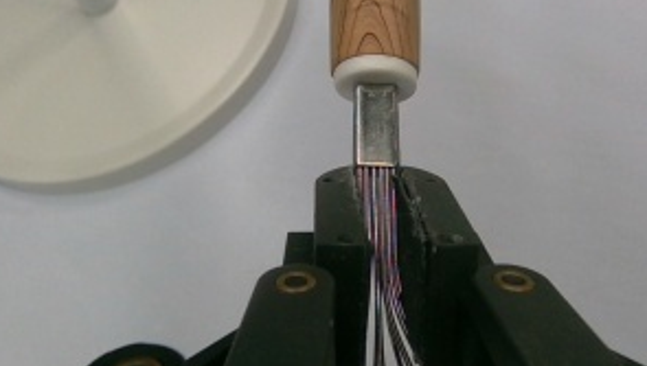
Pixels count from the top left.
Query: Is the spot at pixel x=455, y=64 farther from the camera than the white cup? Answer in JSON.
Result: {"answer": null}
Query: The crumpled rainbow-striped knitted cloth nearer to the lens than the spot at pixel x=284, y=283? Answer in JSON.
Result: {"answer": null}
